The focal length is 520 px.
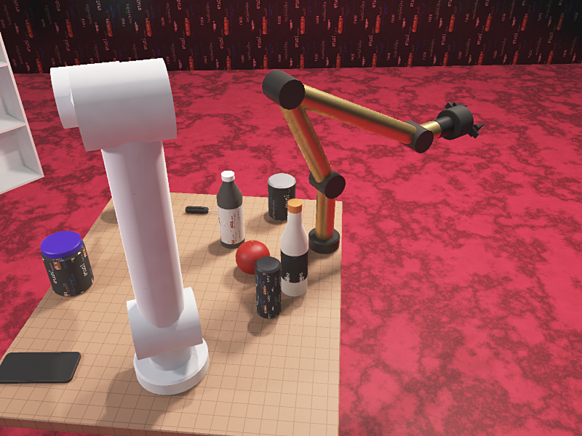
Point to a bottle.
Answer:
(294,252)

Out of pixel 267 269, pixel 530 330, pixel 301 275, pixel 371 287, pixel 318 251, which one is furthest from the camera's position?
pixel 371 287

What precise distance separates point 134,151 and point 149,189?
6.4 centimetres

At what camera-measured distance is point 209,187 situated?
8.921 ft

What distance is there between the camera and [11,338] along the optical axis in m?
1.869

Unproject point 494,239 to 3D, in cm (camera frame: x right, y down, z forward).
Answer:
(91.5, 9.7, 236.1)

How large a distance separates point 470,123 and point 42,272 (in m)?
1.757

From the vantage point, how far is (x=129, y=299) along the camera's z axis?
1.164 meters

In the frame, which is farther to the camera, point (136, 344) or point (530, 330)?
point (530, 330)

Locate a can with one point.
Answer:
(280, 195)

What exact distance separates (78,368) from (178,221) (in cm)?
49.8

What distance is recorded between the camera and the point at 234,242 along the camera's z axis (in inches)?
51.28

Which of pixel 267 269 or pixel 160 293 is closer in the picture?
pixel 160 293

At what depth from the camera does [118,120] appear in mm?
636

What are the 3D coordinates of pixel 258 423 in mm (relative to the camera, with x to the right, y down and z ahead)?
(-56, 357, 912)

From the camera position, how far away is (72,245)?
1.121 meters

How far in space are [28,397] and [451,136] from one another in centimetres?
110.8

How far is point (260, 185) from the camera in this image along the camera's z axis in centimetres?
273.3

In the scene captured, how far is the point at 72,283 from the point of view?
1.147m

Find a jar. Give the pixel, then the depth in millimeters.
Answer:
(67, 263), 1115 millimeters
